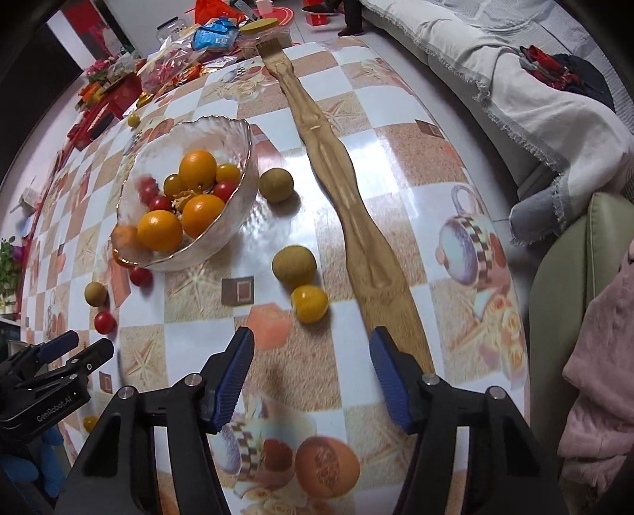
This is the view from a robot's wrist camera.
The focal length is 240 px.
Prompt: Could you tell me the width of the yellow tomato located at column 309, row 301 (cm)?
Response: 2.0 cm

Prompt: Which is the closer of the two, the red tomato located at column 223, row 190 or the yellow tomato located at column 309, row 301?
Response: the yellow tomato

